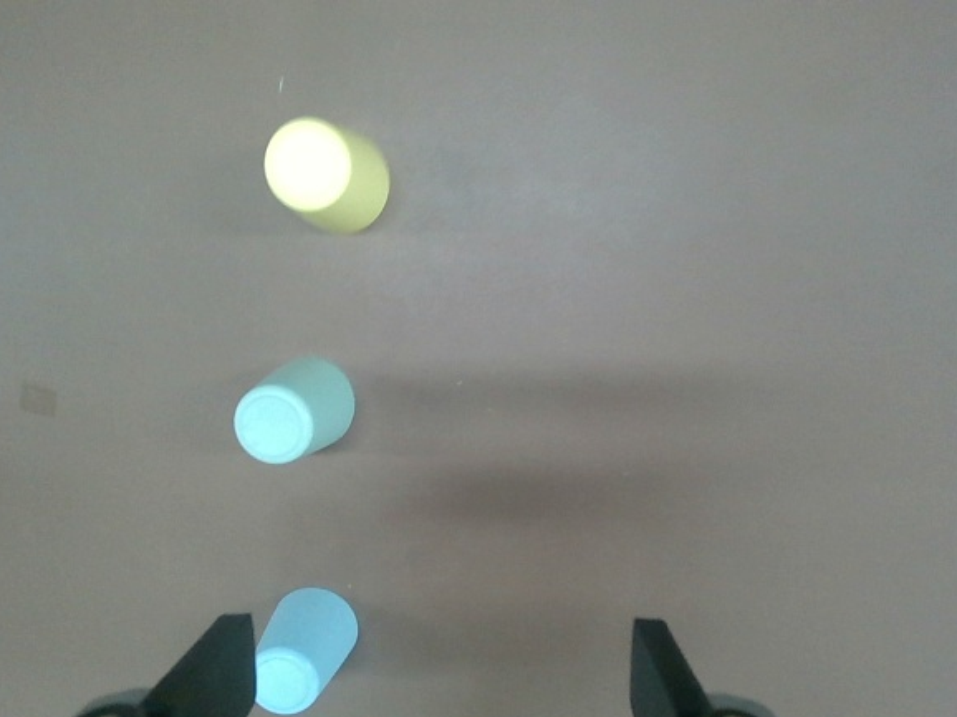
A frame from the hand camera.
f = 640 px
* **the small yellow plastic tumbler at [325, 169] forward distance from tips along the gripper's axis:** 0.267 meters.
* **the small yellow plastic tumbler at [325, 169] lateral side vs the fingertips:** Left.
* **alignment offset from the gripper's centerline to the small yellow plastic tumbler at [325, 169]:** Left: 0.093 meters, then up: 0.177 meters.
